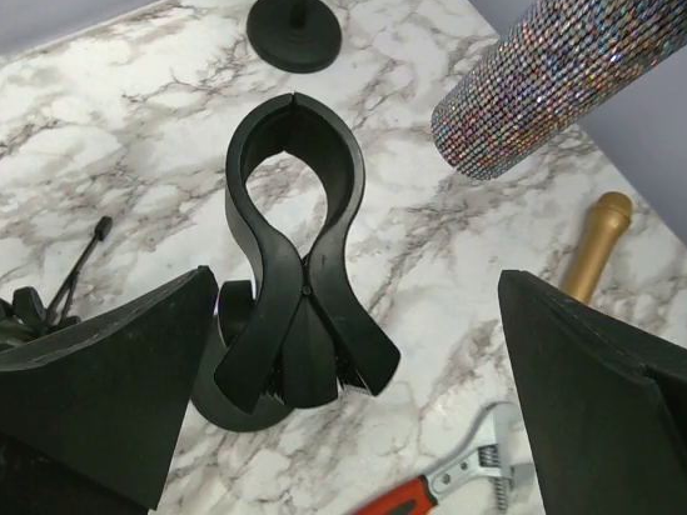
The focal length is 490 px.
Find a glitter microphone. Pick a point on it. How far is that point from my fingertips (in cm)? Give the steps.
Where the fingertips would meet: pixel (360, 282), depth ≈ 14.9 cm
Glitter microphone: pixel (630, 1), depth ≈ 12.2 cm
Forward = object depth - fingertip depth = 12.2 - 14.9 = -2.7 cm
Right of the fingertips ≈ 6.9 cm
Down from the fingertips ≈ -7.4 cm
Straight-line distance = sqrt(forward^2 + right^2 + down^2) = sqrt((-2.7)^2 + 6.9^2 + (-7.4)^2) = 10.5 cm
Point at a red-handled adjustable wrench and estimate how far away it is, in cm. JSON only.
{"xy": [482, 455], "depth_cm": 45.9}
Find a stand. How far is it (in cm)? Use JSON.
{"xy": [293, 28], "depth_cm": 55.5}
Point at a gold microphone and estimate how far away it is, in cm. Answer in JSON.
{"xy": [610, 214], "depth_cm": 57.5}
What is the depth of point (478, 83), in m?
0.167
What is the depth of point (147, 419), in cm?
10.4
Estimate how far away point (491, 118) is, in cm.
16.6
